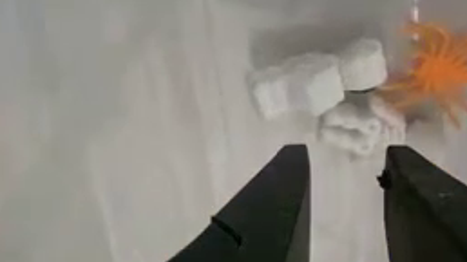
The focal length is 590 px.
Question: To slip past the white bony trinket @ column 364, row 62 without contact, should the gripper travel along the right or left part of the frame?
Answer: left

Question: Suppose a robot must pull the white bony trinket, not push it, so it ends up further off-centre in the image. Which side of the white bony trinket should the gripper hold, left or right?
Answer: right

